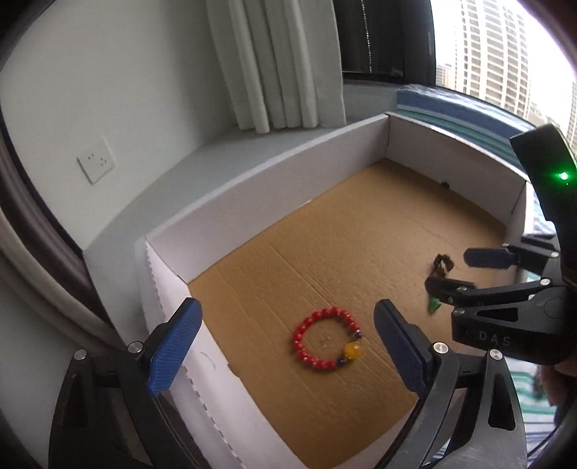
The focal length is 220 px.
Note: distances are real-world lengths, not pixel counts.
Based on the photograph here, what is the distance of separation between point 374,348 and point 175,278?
0.804 feet

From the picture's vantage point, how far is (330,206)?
333 mm

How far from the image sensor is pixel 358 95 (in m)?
0.534

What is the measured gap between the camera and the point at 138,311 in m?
0.275

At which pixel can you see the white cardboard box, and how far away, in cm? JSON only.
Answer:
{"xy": [260, 195], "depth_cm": 28.9}

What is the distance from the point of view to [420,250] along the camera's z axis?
254 mm

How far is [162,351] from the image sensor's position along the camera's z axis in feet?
0.228

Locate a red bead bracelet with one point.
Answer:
(326, 338)

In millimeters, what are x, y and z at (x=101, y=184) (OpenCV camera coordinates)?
(-522, -157, 452)

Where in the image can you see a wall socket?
[96,164]

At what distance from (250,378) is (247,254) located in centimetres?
16.3

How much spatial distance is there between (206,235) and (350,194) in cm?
22.8

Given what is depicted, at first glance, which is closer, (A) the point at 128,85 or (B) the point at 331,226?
(B) the point at 331,226

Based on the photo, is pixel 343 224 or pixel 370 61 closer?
pixel 343 224

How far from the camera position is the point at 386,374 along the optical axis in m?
0.169

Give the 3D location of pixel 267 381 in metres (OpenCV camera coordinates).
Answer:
(-0.019, 0.140, 0.188)

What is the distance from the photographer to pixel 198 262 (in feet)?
0.926

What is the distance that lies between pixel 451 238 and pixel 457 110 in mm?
431

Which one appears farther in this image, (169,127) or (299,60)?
(169,127)

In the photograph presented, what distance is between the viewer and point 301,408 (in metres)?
0.163
